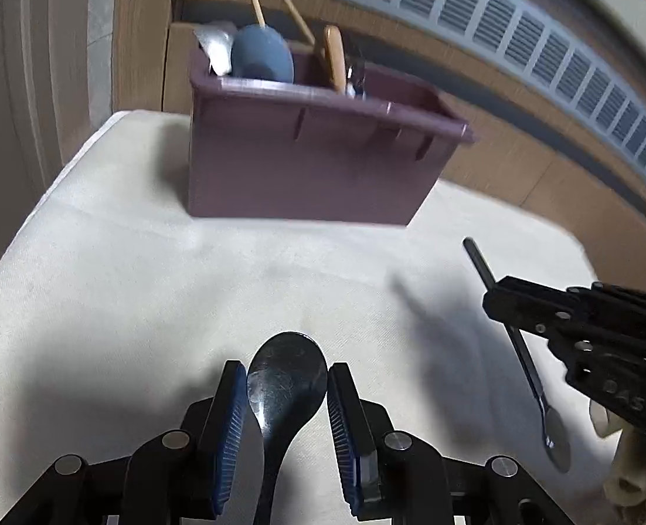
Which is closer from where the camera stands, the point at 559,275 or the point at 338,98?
the point at 338,98

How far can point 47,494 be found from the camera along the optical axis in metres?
0.044

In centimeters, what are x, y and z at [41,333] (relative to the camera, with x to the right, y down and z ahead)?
(-14.2, 3.5, 14.0)

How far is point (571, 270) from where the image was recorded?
14.40 inches

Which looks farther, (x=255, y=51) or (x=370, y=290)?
(x=370, y=290)

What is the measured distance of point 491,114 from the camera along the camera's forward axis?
0.331 meters

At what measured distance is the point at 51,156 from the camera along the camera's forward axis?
0.225m

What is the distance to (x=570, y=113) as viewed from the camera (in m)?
0.305

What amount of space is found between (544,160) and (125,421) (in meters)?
0.461

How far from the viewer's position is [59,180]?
8.08 inches

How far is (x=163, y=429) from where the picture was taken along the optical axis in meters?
0.139

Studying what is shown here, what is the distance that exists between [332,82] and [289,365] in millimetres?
192

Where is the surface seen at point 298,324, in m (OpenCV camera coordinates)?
(-0.014, 0.035, 0.202)

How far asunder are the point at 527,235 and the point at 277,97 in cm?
33.7

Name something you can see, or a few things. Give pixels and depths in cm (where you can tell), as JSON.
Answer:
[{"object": "black spoon", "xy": [266, 490]}, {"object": "metal spoon", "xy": [533, 384]}, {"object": "white cloth", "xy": [119, 290], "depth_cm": 17.5}, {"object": "purple bin", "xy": [313, 161], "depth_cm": 21.7}, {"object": "vent", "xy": [518, 38], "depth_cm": 25.7}, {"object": "wooden spoon", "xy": [335, 64], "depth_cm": 22.1}]

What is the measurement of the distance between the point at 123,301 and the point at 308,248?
0.123 meters

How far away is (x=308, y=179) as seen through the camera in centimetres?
22.9

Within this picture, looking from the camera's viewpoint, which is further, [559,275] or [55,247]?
[559,275]
